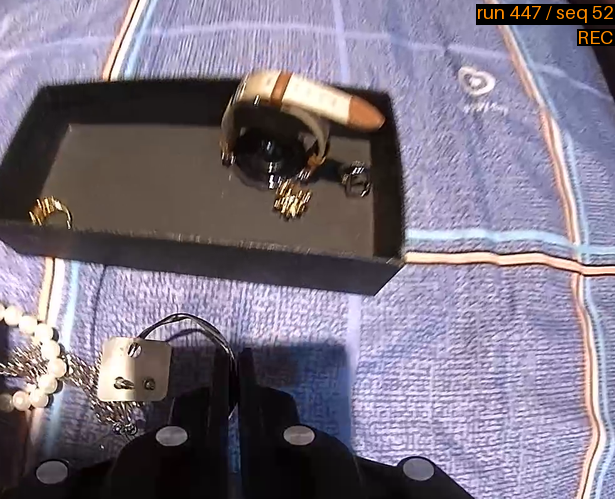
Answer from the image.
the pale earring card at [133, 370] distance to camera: 6.3 inches
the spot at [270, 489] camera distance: 2.7 inches
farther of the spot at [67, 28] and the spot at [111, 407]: the spot at [67, 28]
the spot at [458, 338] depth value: 7.2 inches
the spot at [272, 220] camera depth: 7.8 inches
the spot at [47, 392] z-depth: 5.8 inches
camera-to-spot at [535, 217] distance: 8.2 inches
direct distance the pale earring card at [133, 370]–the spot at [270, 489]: 4.6 inches
